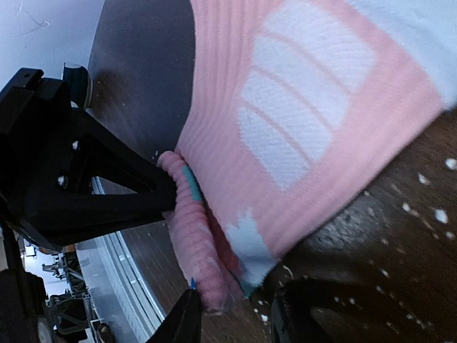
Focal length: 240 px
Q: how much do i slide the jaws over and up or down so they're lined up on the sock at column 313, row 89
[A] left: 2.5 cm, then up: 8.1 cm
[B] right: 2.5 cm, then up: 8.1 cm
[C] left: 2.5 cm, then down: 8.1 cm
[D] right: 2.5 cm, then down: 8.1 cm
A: [B]
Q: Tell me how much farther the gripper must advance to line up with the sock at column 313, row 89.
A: 1.6 cm
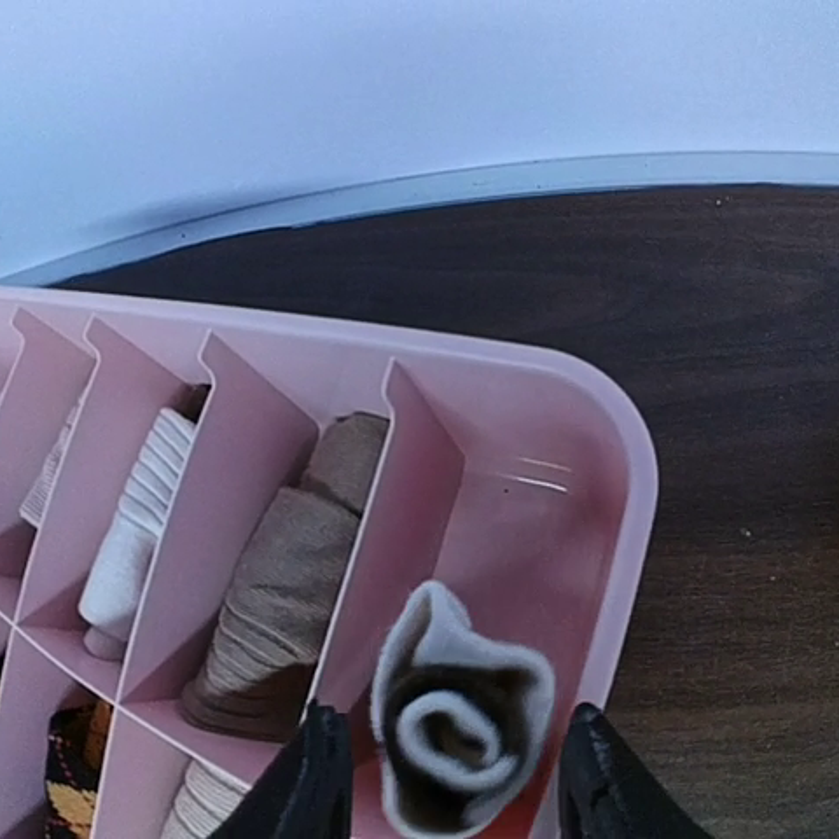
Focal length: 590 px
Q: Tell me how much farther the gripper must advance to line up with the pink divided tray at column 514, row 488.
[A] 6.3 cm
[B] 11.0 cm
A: [B]
